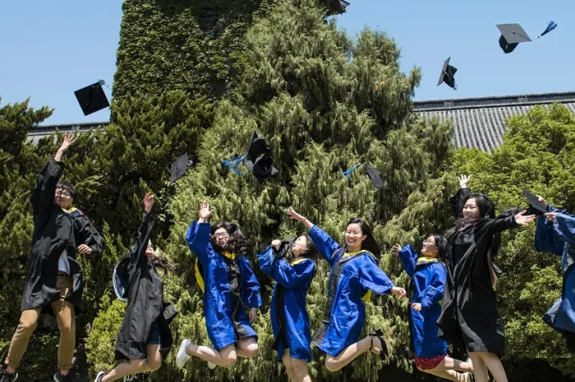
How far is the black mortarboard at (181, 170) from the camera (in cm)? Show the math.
Edge pixels: (169, 180), (192, 159)
Actual span ≈ 34.9 cm
Apparent span = √((192 − 169)² + (180 − 159)²) = 31 px
Focal length ≈ 750 px
Depth = focal length × actual span ÷ apparent span = 750 × 34.9 ÷ 31 = 844.4 cm
